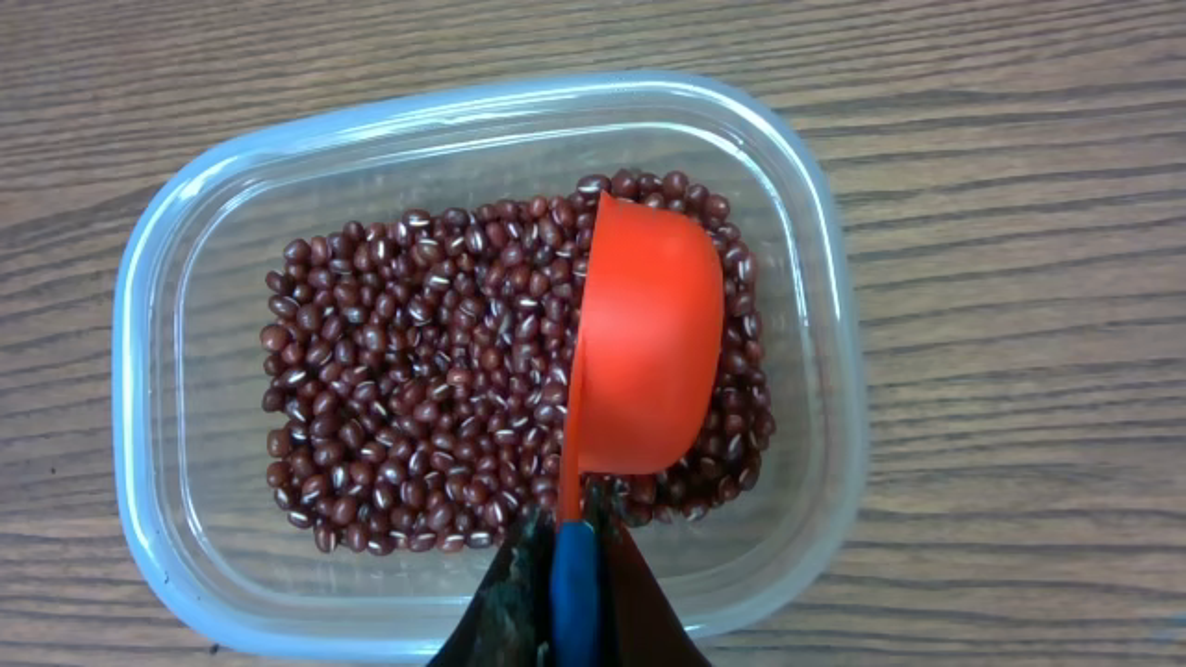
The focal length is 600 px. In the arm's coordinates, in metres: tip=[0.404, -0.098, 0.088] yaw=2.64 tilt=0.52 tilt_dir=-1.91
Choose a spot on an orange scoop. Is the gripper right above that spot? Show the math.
Orange scoop: at (619, 434)
Going straight down, the gripper lands at: (610, 484)
Offset right in the picture ≈ 0.004 m
Offset up in the picture ≈ 0.017 m
Picture right, in the arm's axes = (cos(yaw), sin(yaw)) = (cos(2.64), sin(2.64)) = (-0.877, 0.481)
Picture up, in the arm's axes = (-sin(yaw), cos(yaw)) = (-0.481, -0.877)
Move = offset right · picture right + offset up · picture up = 0.004 · (-0.877, 0.481) + 0.017 · (-0.481, -0.877) = (-0.012, -0.013) m
Target = tip + move = (0.404, -0.098) + (-0.012, -0.013) = (0.392, -0.111) m
Distance to move = √((-0.012)² + (-0.013)²) = 0.018 m
Lined up (within 0.02 m)? 0.018 < 0.02, so yes
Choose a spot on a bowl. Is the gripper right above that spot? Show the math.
Bowl: at (404, 149)
Going straight down, the gripper lands at: (610, 484)
Offset right in the picture ≈ -0.045 m
Offset up in the picture ≈ 0.080 m
Picture right, in the arm's axes = (cos(yaw), sin(yaw)) = (cos(2.64), sin(2.64)) = (-0.877, 0.481)
Picture up, in the arm's axes = (-sin(yaw), cos(yaw)) = (-0.481, -0.877)
Move = offset right · picture right + offset up · picture up = -0.045 · (-0.877, 0.481) + 0.080 · (-0.481, -0.877) = (0.001, -0.092) m
Target = tip + move = (0.404, -0.098) + (0.001, -0.092) = (0.405, -0.190) m
Distance to move = √(0.001² + (-0.092)²) = 0.092 m
Lined up (within 0.02 m)? 0.092 ≥ 0.02, so no
